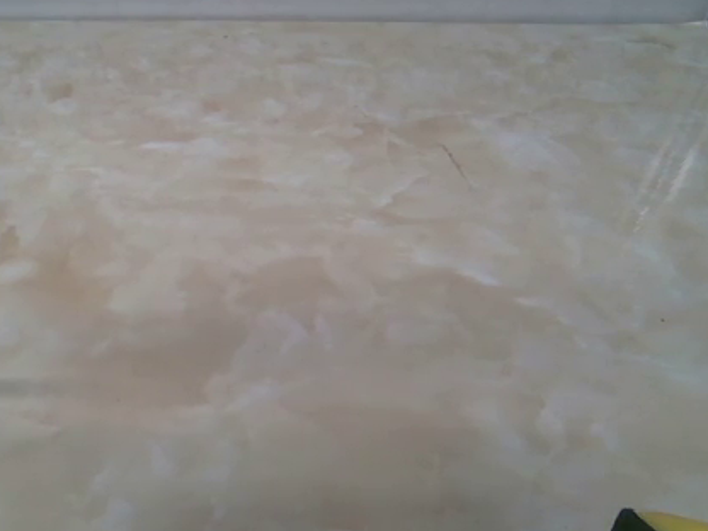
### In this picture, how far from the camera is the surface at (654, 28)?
It's 0.435 m away.

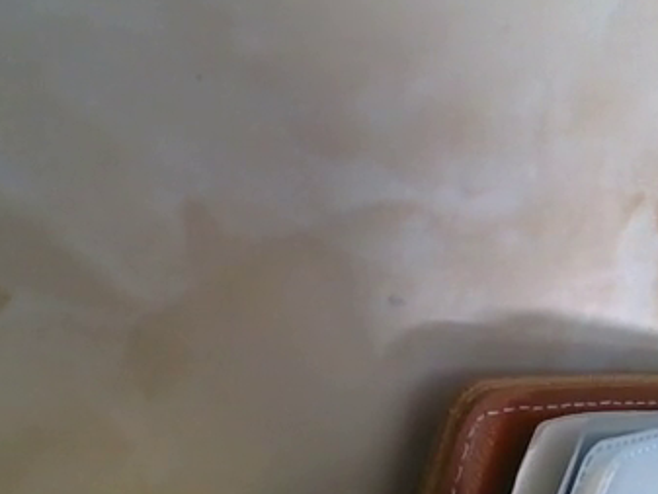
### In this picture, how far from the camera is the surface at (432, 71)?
It's 0.079 m away.

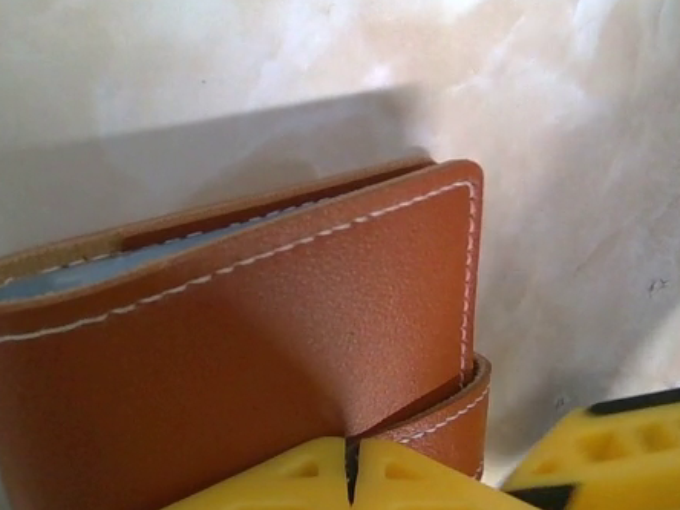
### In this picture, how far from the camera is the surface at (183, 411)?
It's 0.073 m away.

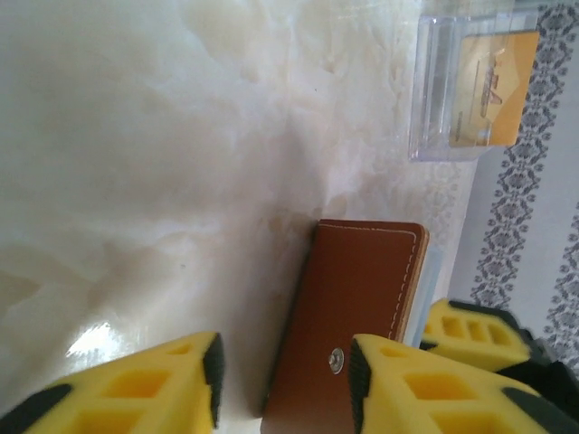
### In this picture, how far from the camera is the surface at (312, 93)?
It's 0.156 m away.

